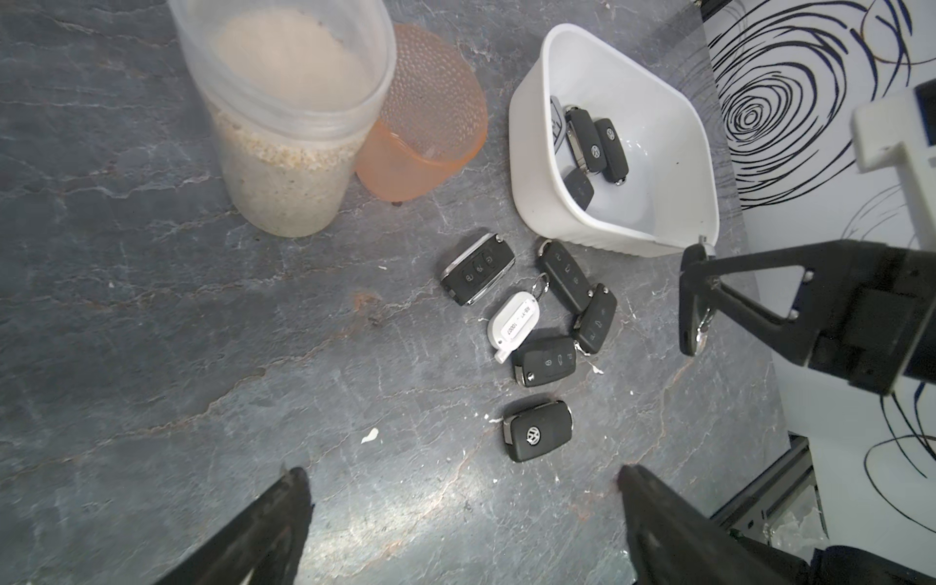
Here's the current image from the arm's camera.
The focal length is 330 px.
Prompt: Facing the camera, which way do I nudge the orange cup near column 430, row 100 so it gets nearer the chrome-edged car key near column 593, row 323, my left or right?
Response: left

Prompt: Shove the chrome-edged car key near column 593, row 323 toward the orange cup near column 430, row 100: does it go right or left in this picture?
Response: left

Prompt: If you slide a card upward over the picture from the bottom, which of the orange cup near column 430, row 100 or the black car key near column 537, row 429 disappears later?
Response: the orange cup

